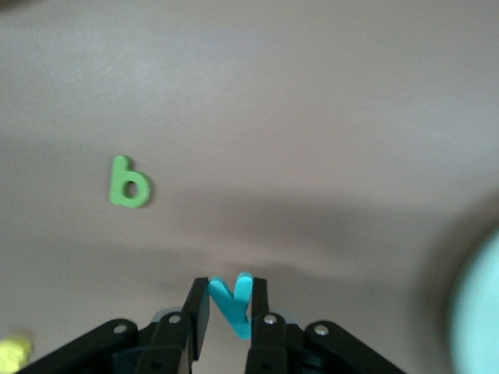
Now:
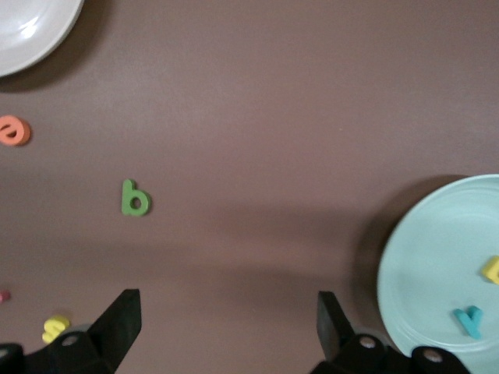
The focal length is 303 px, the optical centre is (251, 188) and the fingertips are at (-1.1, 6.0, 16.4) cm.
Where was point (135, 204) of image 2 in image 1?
[129, 190]
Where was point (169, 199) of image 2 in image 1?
[177, 186]
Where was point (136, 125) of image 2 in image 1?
[134, 80]
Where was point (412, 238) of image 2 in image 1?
out of view
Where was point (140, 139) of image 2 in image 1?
[141, 100]
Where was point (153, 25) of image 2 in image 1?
out of view
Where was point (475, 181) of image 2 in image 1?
out of view
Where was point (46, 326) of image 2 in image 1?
[1, 349]
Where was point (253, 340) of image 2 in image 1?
out of view
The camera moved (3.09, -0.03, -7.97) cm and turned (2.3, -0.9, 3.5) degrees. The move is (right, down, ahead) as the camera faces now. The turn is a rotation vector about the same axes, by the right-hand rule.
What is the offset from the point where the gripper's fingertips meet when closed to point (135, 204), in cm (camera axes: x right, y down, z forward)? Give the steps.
Match in image 1: (129, 190)
Lens distortion: small
Corrected for the turn = (129, 190) rotated by (-2.3, 0.9, -3.5) degrees = (135, 209)
Shift in y = 209 - 204 = 5 px, too small to triangulate
Depth by eye: about 28.3 cm
Right of the camera = (x - centre x) * depth / focal length = (135 - 251) * 28.3 / 303 = -10.8 cm
Down from the camera = (y - centre y) * depth / focal length = (204 - 188) * 28.3 / 303 = 1.5 cm
Offset = (right, down, depth) - fingertips = (-10.8, 1.5, 28.3) - (-1.1, 6.0, 16.4) = (-9.7, -4.5, 11.9) cm
Between the fingers? no
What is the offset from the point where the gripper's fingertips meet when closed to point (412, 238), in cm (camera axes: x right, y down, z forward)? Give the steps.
Match in image 1: out of view, so can't triangulate
Depth by eye: about 28.1 cm
Right of the camera: about 15.1 cm
Down from the camera: about 4.7 cm
Offset = (right, down, depth) - fingertips = (15.1, 4.7, 28.1) - (-1.1, 6.0, 16.4) = (16.2, -1.3, 11.7) cm
Between the fingers? no
